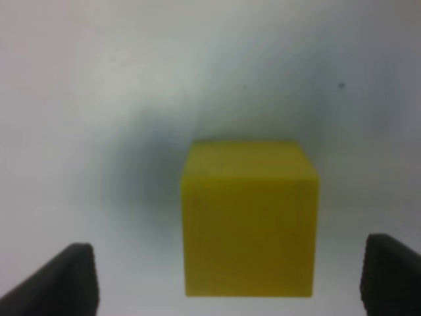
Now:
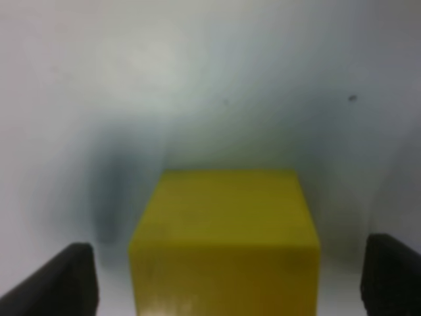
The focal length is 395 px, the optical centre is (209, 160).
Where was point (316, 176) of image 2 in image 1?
[315, 149]
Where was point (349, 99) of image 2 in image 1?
[341, 88]
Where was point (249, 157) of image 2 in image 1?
[262, 133]
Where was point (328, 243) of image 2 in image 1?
[324, 205]
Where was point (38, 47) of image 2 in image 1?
[101, 43]
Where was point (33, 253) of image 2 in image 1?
[81, 214]
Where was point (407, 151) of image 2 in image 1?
[385, 129]
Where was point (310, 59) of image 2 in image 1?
[311, 56]
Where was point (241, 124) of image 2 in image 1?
[257, 106]
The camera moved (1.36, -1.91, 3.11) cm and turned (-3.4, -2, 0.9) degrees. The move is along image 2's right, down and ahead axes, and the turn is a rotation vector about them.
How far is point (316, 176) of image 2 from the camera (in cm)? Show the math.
In image 1: (315, 149)
Lens distortion: small
Corrected for the turn = (315, 149) rotated by (3.4, 2, -0.9) degrees = (330, 123)
Disparity in y = 123 - 176 = -53 px
Pixels from centre = 123 - 160 = -37 px
Depth = (focal length · move down - pixels from centre · move ahead) / disparity = (395 · (-1.91) - (-37) · 3.11) / (-53) = (-754.45 - (-115.07)) / (-53) = -639.38 / (-53) = 12.1 cm
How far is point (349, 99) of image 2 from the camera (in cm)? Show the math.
In image 1: (341, 88)
Lens distortion: small
Corrected for the turn = (341, 88) rotated by (3.4, 2, -0.9) degrees = (357, 60)
Disparity in y = 60 - 99 = -39 px
Pixels from centre = 60 - 160 = -100 px
Depth = (focal length · move down - pixels from centre · move ahead) / disparity = (395 · (-1.91) - (-100) · 3.11) / (-39) = (-754.45 - (-311)) / (-39) = -443.45 / (-39) = 11.4 cm
